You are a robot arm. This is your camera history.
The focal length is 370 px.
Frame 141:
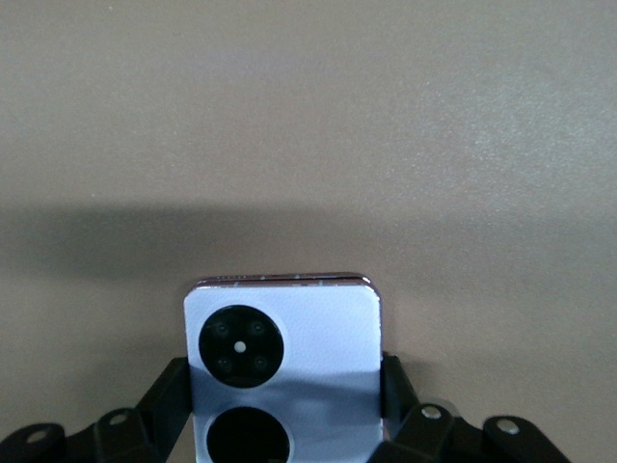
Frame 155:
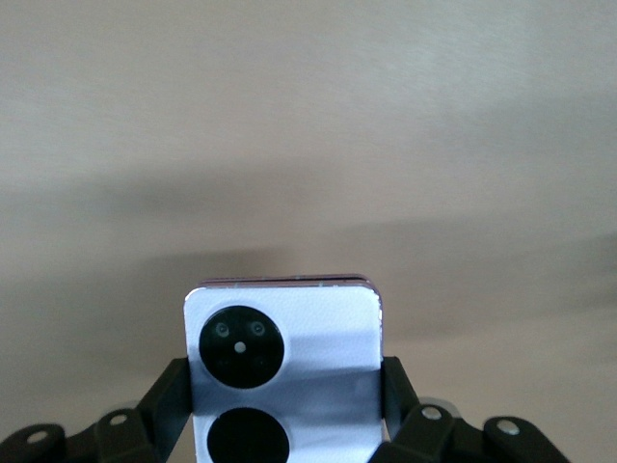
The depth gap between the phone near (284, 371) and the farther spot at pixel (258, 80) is 88 mm.
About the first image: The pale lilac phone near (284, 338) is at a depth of 133 mm.
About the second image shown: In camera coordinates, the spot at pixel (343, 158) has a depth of 237 mm.
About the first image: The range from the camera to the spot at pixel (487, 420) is 103 mm.
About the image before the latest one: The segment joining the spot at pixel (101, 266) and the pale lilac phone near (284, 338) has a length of 83 mm.
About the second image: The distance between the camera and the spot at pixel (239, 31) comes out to 216 mm.
